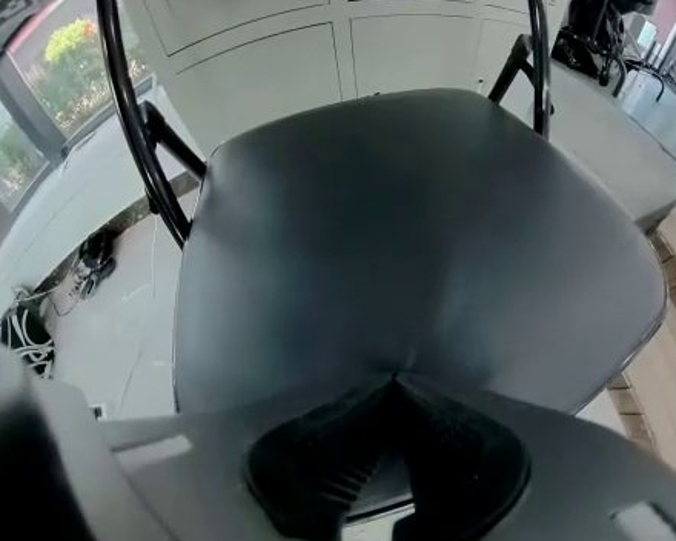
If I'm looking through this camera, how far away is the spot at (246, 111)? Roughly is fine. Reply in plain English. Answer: The spot at (246, 111) sits about 26 in away.
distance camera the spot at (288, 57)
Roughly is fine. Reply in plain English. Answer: That's 22 in.
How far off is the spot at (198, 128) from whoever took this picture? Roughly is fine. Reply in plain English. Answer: I'd estimate 27 in.
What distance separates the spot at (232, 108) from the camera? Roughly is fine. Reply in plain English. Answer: Roughly 26 in.
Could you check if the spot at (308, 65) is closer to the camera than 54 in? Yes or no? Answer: yes
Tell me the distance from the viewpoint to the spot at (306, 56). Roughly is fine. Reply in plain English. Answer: Close to 22 in.
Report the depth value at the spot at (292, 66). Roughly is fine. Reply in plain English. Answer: I'd estimate 22 in.
